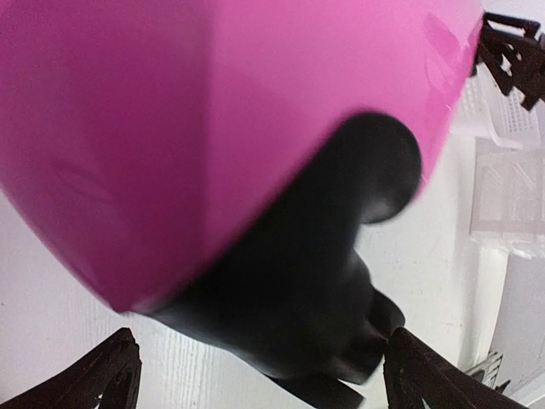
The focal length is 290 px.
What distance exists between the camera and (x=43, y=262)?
0.662 ft

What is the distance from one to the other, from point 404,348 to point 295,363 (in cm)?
3.7

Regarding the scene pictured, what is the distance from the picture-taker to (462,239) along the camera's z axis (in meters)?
0.44

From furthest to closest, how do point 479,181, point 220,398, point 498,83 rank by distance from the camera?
point 479,181, point 220,398, point 498,83

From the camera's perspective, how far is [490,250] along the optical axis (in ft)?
1.62

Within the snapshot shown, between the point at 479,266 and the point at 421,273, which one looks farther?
the point at 479,266

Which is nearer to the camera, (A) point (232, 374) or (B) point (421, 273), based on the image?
(A) point (232, 374)

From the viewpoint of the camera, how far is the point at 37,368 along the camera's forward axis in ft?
0.62

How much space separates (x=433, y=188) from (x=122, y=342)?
0.45 metres

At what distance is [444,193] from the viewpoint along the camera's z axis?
412 mm

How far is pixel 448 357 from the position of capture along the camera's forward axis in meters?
0.43

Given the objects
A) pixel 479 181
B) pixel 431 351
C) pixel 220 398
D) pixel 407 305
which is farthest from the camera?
pixel 479 181

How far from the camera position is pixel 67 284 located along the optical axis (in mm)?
210

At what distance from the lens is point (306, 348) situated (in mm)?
83

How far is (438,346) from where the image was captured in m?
0.41

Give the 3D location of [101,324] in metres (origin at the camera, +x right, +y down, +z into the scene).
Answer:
(-0.149, 0.113, 0.220)

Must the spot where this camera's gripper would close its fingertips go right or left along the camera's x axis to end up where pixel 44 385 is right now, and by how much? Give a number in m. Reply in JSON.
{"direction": "left", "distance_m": 0.057}

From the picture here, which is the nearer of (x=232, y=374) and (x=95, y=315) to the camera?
(x=95, y=315)

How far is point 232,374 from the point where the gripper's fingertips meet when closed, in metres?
0.22

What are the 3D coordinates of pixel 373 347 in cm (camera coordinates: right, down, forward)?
(4.0, 5.4, 9.3)

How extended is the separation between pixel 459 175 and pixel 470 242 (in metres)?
0.13

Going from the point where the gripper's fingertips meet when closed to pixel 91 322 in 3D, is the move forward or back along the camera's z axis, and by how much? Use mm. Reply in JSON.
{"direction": "forward", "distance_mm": 124}

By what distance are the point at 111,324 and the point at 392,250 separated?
33.9 centimetres

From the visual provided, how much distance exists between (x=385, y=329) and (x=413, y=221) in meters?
0.32

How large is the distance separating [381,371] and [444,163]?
34.2 cm

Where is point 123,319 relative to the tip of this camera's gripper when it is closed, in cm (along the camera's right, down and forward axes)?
(-12.9, 5.7, 13.6)

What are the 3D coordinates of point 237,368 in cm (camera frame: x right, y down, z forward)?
(-3.0, 17.7, 27.0)
